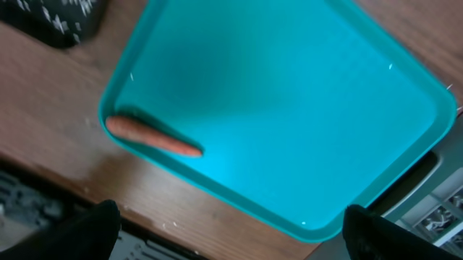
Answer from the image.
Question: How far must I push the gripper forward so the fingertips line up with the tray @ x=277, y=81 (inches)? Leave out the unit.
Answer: 9.0

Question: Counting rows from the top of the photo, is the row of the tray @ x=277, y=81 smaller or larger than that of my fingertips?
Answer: smaller

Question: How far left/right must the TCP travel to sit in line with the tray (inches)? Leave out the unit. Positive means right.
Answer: +2.3

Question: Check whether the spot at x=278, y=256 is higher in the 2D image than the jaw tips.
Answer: no

